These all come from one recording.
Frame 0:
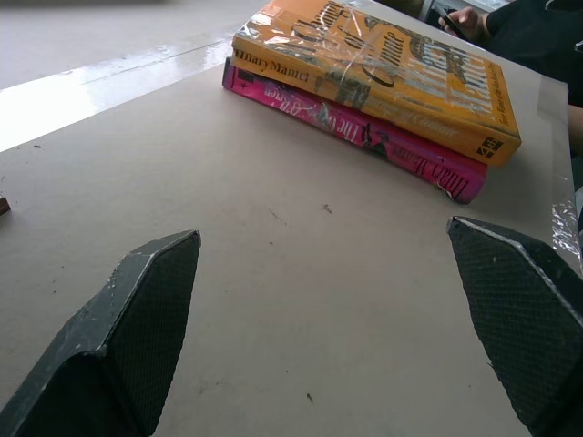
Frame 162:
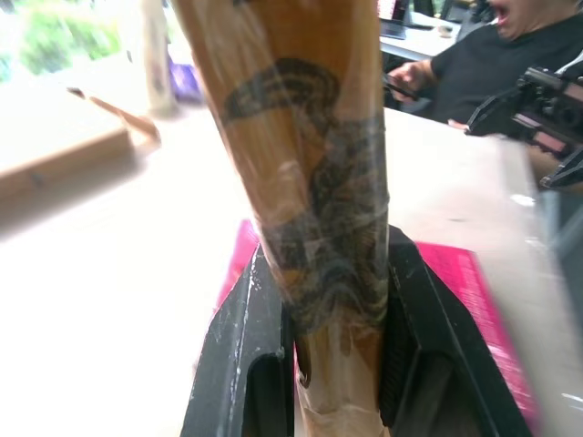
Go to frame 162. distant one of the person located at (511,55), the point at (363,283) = the person located at (511,55)
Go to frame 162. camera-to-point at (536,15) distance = 82.7 cm
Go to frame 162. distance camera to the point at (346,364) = 6.7 cm
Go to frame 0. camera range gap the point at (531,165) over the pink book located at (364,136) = 8.0 cm
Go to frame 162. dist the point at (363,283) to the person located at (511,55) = 106.7 cm
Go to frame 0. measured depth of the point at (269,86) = 27.4 cm
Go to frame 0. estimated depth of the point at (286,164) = 23.6 cm
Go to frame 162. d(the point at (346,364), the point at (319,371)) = 0.6 cm
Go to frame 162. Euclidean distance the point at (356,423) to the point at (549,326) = 30.9 cm
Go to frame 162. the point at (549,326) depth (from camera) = 30.1 cm
